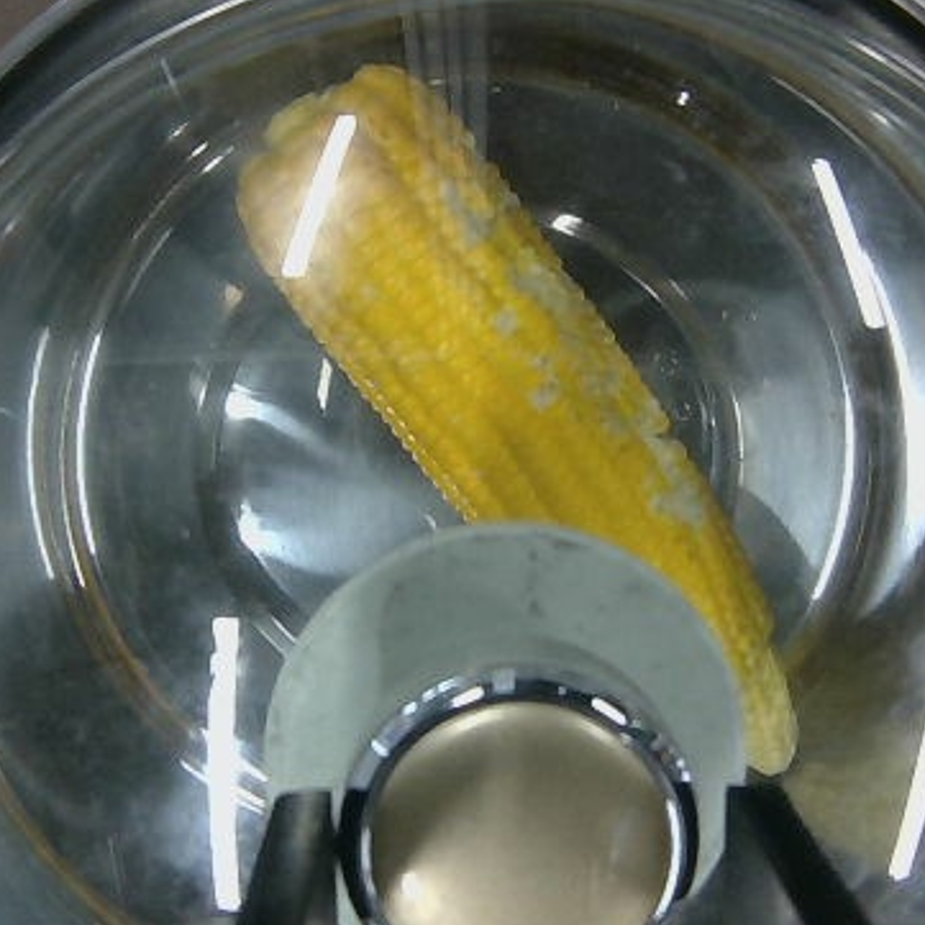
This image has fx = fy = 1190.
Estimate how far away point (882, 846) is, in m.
0.238
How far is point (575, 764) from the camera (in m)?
0.141
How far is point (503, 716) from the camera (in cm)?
14.1
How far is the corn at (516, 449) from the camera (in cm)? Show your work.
Physical size: about 4.8 cm
Endpoints: (449, 501), (631, 364)
Size in pixels = sqrt((631 - 449)^2 + (501 - 364)^2) = 228 px
Distance = focal length * physical size / size in pixels = 1190 * 4.8 / 228 = 25.1 cm
